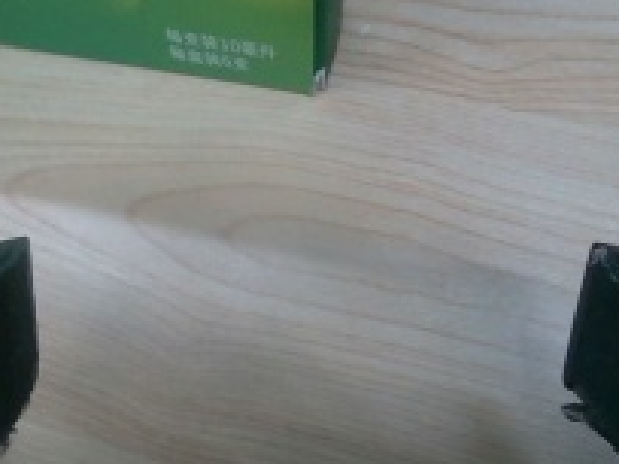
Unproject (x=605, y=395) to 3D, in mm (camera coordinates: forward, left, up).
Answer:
(92, -39, -22)

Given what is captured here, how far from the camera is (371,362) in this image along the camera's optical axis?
0.403 feet

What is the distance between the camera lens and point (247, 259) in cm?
13.2

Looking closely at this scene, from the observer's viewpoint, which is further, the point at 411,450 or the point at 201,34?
the point at 201,34

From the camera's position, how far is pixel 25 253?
0.291ft

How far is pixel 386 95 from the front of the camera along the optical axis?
153mm

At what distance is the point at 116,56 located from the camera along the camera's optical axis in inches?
6.11

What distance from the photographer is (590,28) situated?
163mm

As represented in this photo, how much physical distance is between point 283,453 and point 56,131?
0.291 feet

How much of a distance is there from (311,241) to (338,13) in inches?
2.12

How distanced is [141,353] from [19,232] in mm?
40

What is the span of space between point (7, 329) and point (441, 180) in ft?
0.304

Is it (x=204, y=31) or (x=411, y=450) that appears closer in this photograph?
(x=411, y=450)

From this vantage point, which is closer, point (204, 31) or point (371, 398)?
point (371, 398)

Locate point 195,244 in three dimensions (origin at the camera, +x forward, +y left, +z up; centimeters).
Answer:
(13.4, 2.4, -0.3)

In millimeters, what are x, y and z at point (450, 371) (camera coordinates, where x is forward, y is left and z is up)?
(122, -25, -25)

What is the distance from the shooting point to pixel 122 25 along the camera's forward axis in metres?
0.146

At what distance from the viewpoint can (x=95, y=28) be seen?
0.148m

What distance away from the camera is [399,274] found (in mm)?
132

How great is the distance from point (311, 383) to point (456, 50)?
0.286 ft
